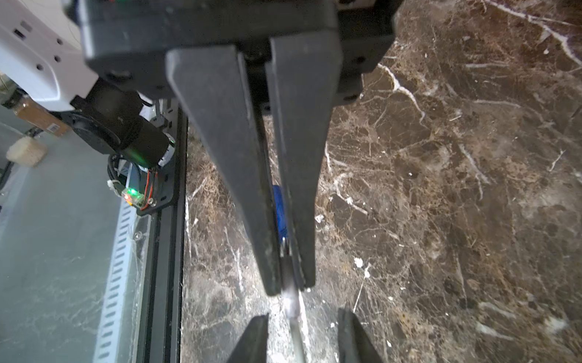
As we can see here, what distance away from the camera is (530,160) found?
22.2 cm

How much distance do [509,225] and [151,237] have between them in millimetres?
430

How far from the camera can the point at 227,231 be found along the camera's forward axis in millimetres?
323

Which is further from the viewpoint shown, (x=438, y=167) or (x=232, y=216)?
(x=232, y=216)

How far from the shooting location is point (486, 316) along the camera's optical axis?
0.188 meters

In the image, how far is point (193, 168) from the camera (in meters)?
0.403

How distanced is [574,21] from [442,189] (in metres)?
0.240

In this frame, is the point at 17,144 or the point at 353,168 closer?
the point at 353,168

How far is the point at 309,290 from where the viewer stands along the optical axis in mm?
251

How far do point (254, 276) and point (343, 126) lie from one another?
20.5 cm

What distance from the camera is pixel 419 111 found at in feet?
0.950

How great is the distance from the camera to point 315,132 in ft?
0.246

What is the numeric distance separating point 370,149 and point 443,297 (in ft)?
0.529

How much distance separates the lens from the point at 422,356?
0.635 ft

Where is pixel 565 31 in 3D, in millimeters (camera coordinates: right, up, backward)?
(306, 156, -262)

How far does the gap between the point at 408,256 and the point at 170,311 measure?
28.4 centimetres

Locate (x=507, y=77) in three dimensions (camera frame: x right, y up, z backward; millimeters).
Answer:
(242, 108, -265)

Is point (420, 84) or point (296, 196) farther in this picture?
point (420, 84)

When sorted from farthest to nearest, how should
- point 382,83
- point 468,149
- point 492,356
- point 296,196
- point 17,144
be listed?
point 17,144
point 382,83
point 468,149
point 492,356
point 296,196

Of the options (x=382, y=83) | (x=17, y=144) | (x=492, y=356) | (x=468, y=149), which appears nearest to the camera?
(x=492, y=356)

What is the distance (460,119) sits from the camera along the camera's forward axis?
0.266 m

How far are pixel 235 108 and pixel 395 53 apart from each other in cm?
34.8

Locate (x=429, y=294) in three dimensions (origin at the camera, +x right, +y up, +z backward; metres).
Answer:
(0.122, -0.093, -0.209)
